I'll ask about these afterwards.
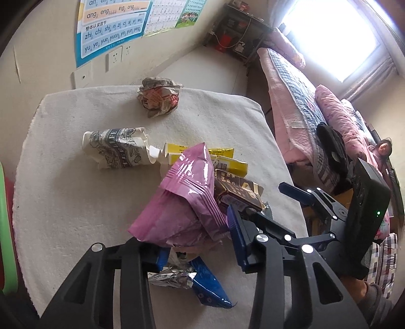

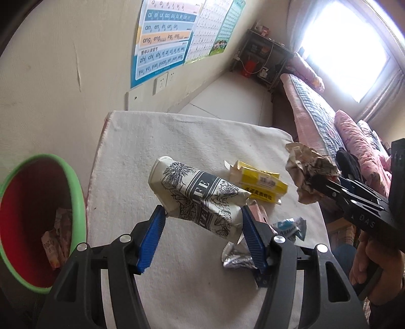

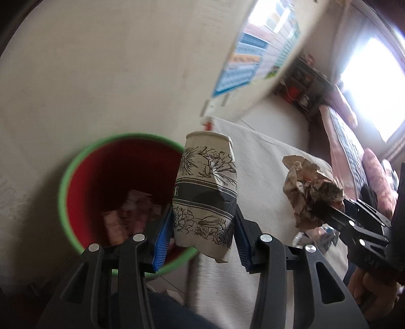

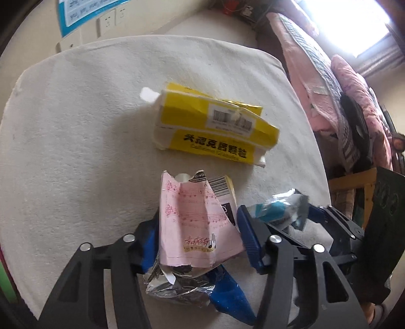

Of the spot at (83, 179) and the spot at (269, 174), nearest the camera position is the spot at (83, 179).
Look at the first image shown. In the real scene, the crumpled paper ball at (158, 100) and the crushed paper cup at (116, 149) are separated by 9.9 centimeters, point to point.
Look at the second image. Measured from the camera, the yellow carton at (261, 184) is 26.9 centimeters away.
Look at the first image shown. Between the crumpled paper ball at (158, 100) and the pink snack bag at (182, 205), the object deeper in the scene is the crumpled paper ball.
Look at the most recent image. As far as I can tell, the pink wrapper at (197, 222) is 9.6 centimeters from the camera.
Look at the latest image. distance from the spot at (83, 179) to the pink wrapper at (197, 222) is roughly 10.7 centimeters
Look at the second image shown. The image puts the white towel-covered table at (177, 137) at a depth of 31.5 centimeters.
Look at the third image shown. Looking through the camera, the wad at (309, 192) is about 13.4 centimeters away.
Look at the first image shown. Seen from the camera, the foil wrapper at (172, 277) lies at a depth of 13.5 centimeters.
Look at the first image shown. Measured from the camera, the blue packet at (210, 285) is 13.7 centimeters away.
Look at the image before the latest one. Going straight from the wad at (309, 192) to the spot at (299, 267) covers 10.1 centimeters.
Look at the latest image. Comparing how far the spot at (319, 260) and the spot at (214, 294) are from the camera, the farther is the spot at (214, 294).
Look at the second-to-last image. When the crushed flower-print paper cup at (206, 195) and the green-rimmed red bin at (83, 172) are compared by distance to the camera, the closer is the crushed flower-print paper cup.
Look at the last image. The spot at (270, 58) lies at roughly 25.6 centimeters from the camera.
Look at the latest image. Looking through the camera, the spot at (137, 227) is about 8.5 centimeters away.
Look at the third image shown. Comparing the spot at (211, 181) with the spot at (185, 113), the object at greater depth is the spot at (185, 113).
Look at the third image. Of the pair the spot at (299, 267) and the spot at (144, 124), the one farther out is the spot at (144, 124).
